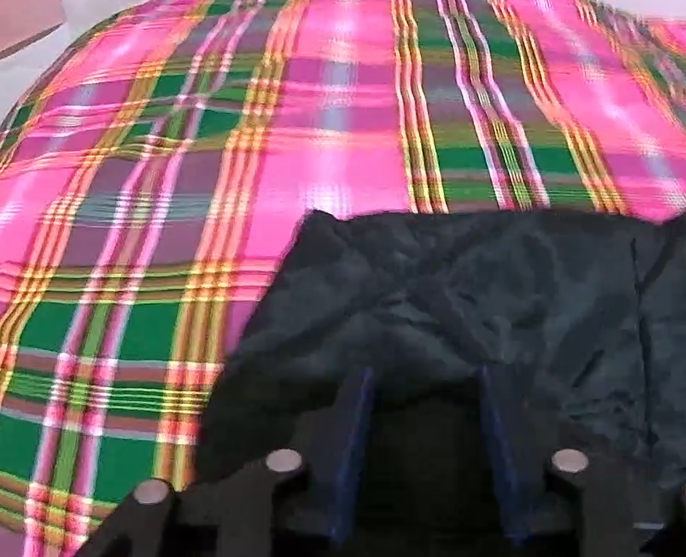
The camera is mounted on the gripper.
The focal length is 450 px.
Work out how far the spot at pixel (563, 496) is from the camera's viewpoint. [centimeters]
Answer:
Approx. 6.4 cm
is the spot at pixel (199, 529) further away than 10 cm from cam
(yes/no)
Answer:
No
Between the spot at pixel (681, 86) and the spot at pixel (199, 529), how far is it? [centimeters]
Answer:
Approx. 61.3 cm
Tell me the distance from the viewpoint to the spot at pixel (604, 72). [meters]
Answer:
Approx. 0.396 m
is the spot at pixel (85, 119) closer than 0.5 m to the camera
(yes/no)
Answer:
Yes
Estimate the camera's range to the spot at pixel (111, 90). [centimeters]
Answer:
Approx. 39.3 cm
